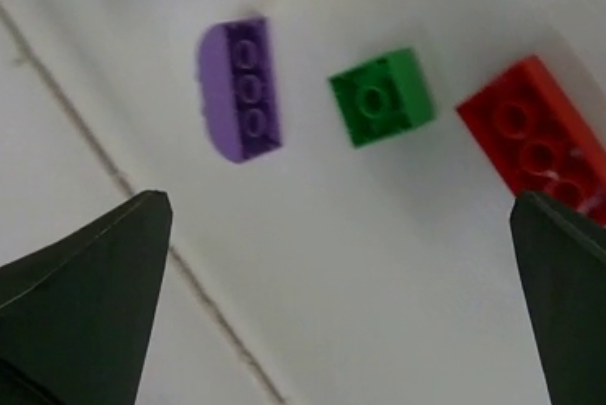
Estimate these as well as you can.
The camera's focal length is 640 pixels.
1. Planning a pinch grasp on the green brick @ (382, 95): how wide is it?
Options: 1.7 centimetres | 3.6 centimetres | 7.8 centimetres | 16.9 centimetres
3.6 centimetres
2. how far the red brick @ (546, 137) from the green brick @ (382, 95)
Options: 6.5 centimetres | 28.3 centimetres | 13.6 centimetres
6.5 centimetres
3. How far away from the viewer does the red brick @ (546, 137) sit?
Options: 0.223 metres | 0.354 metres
0.223 metres
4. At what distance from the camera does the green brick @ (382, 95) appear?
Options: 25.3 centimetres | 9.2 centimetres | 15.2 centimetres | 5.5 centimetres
25.3 centimetres
